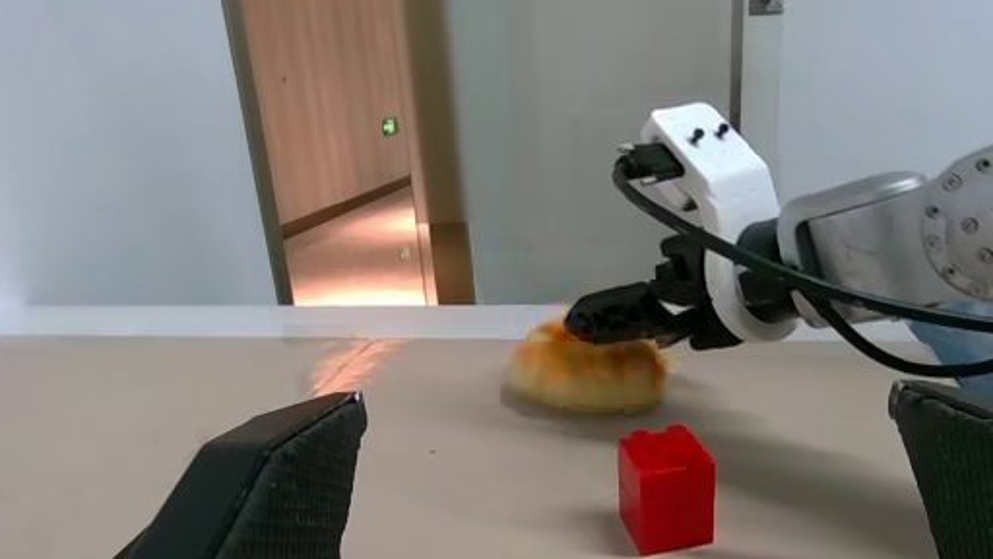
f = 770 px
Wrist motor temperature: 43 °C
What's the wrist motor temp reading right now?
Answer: The wrist motor temperature reads 43 °C.
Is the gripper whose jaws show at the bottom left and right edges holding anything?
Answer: No, its jaws are open and nothing is gripped between them.
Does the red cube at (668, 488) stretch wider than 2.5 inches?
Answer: No
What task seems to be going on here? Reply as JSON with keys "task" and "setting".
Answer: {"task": "tabletop object manipulation with robot arms", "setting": "indoor table"}
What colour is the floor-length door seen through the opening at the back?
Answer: Light wood brown
